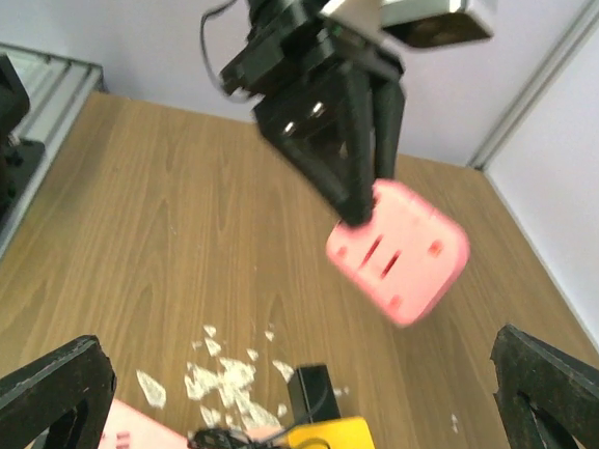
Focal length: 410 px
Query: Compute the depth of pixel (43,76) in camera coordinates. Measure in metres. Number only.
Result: 0.581
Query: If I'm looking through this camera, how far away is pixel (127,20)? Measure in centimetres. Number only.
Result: 58.5
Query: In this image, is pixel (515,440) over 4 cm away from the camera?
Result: Yes.
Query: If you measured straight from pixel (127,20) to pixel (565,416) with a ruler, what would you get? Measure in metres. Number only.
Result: 0.682
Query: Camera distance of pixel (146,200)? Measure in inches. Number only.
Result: 18.9
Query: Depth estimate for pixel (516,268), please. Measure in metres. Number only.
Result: 0.605
